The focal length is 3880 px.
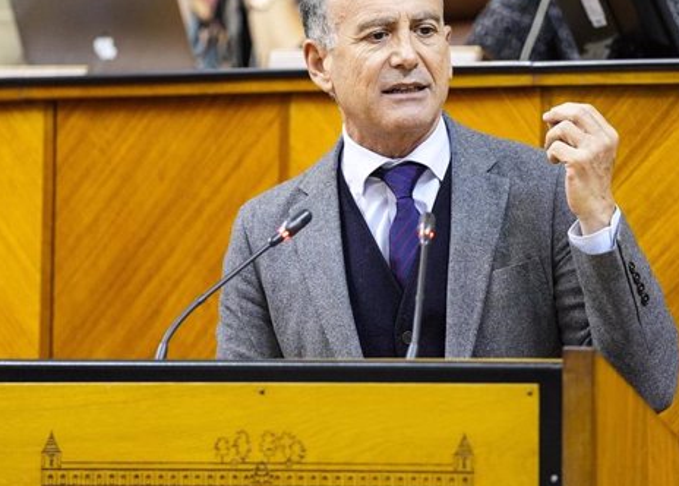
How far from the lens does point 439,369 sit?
12.0 ft

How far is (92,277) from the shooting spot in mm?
6330

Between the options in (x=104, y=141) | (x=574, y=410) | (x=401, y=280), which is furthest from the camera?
(x=104, y=141)

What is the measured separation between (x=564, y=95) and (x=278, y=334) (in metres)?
1.08

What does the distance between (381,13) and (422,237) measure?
26.6 inches

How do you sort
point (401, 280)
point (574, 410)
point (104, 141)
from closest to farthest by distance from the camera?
point (574, 410) < point (401, 280) < point (104, 141)

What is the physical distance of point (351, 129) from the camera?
5.12 meters

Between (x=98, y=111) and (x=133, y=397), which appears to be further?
(x=98, y=111)

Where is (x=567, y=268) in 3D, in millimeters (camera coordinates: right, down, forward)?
(286, 32, 4870)

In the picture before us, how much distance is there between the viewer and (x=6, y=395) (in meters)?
3.85

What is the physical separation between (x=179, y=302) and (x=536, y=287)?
149 centimetres

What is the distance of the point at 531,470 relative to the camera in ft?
11.9

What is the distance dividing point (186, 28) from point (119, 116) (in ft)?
2.76

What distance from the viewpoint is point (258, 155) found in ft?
20.5

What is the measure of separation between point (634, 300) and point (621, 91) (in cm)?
159

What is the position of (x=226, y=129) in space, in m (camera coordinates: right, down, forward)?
(-0.18, -0.18, 6.32)

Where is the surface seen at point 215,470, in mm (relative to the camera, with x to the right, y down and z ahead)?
(-119, 220, 3742)

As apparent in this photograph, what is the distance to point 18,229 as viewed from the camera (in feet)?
20.8

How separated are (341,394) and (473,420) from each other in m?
0.13

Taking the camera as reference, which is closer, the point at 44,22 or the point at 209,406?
the point at 209,406

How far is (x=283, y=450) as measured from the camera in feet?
12.2

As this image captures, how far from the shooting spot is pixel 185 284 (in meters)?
6.28
